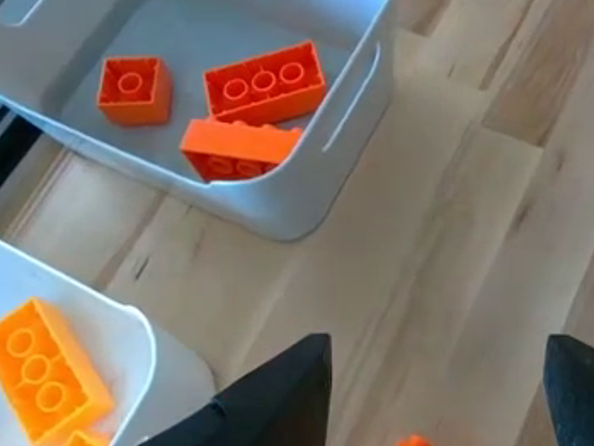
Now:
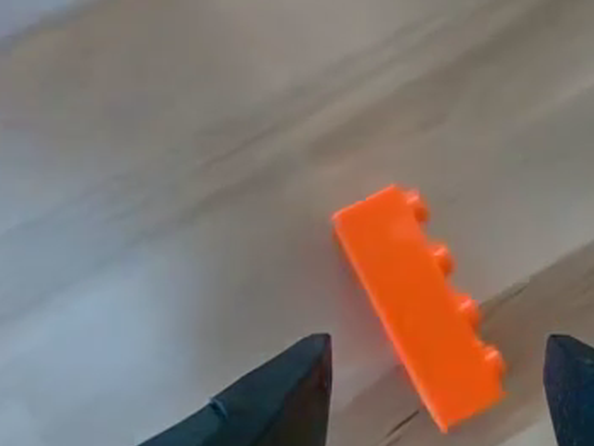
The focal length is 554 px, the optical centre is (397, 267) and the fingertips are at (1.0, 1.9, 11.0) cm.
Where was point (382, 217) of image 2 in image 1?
out of view
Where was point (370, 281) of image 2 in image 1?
out of view
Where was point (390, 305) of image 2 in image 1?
out of view
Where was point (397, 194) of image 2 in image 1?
[405, 443]
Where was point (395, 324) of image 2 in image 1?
out of view
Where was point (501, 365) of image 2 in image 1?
out of view
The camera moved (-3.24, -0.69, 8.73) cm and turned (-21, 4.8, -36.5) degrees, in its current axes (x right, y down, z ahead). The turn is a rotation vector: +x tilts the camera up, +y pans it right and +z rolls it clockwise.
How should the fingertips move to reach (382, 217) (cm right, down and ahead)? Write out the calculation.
Match in image 1: out of view, so can't triangulate
Depth ≈ 14.3 cm
Right of the camera = (x - centre x) * depth / focal length = (382 - 397) * 14.3 / 554 = -0.4 cm
Down from the camera = (y - centre y) * depth / focal length = (217 - 267) * 14.3 / 554 = -1.3 cm
Offset = (right, down, depth) - fingertips = (-0.4, -1.3, 14.3) - (1.0, 1.9, 11.0) = (-1.4, -3.2, 3.3) cm
Would the fingertips close on that exact spot? no
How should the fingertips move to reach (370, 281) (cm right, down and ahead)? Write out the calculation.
Match in image 1: out of view, so can't triangulate
Depth ≈ 14.3 cm
Right of the camera = (x - centre x) * depth / focal length = (370 - 397) * 14.3 / 554 = -0.7 cm
Down from the camera = (y - centre y) * depth / focal length = (281 - 267) * 14.3 / 554 = 0.4 cm
Offset = (right, down, depth) - fingertips = (-0.7, 0.4, 14.3) - (1.0, 1.9, 11.0) = (-1.7, -1.5, 3.3) cm
Would the fingertips close on that exact spot? no
